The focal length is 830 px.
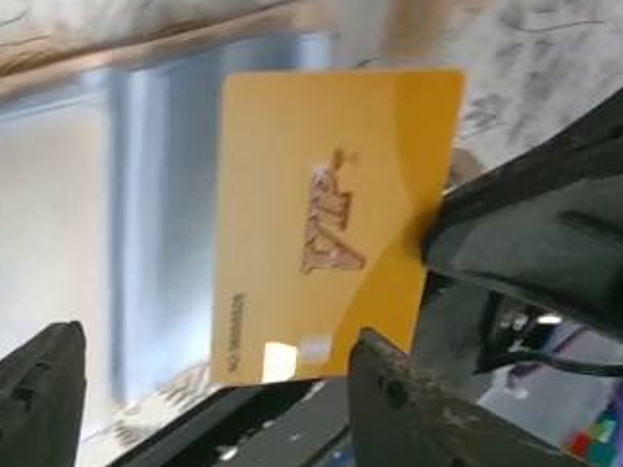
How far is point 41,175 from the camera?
0.164 metres

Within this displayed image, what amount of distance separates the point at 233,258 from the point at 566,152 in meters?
0.085

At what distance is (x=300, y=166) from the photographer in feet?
0.607

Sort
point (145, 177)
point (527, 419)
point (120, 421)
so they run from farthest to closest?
1. point (527, 419)
2. point (120, 421)
3. point (145, 177)

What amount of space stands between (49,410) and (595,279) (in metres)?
0.154

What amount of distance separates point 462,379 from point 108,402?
27.9cm

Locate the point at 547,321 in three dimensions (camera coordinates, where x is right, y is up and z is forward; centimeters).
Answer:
(13.8, -5.3, 50.9)

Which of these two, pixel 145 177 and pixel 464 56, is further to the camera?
pixel 464 56

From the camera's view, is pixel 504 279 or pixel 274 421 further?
pixel 274 421

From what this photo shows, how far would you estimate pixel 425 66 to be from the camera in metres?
0.289

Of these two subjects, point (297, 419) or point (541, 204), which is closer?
point (541, 204)

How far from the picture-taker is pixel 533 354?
1.695 feet

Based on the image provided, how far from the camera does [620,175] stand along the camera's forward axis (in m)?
0.202

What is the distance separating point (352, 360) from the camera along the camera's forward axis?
0.145m

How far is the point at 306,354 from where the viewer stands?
0.212m

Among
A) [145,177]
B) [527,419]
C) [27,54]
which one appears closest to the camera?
[27,54]

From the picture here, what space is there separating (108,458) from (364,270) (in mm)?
98

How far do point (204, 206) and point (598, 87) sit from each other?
301 mm

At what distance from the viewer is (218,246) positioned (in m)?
0.190

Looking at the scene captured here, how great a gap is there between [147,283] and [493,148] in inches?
8.22

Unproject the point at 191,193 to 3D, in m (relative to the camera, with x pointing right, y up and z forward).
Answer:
(-0.030, 0.010, 0.203)

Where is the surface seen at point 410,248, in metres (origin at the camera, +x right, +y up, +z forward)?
(0.023, -0.004, 0.205)

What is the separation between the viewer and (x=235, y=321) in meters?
0.202
